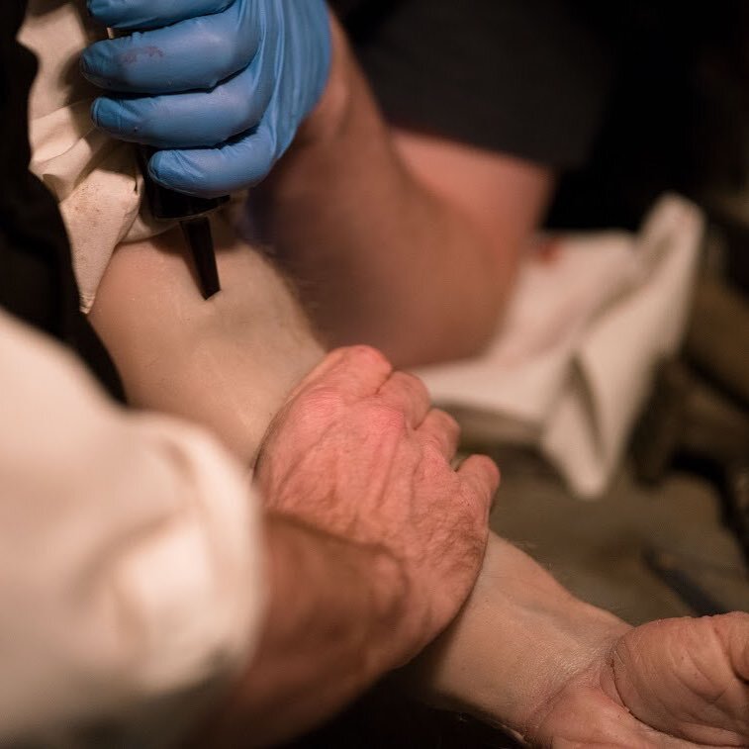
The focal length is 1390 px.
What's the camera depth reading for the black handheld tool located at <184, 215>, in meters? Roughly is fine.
0.54 metres.
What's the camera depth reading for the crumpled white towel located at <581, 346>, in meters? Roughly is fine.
0.80 metres.
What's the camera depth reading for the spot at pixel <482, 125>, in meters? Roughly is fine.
0.81 metres.
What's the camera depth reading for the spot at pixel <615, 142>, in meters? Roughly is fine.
1.00 metres.
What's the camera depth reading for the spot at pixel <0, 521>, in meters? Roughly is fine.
0.35 metres.
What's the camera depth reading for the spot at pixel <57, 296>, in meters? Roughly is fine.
0.51 metres.
